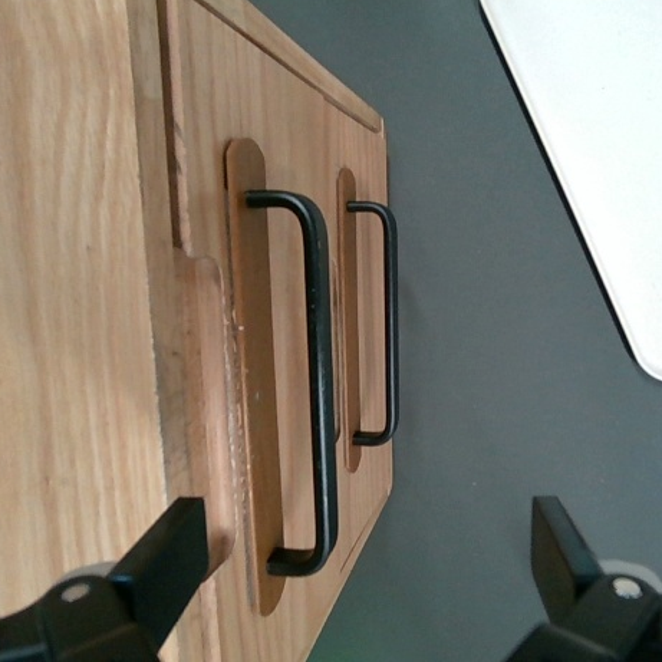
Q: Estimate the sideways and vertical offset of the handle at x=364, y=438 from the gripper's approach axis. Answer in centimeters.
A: left by 1.5 and down by 6.2
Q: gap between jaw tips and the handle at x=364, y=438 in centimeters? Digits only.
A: 23.8
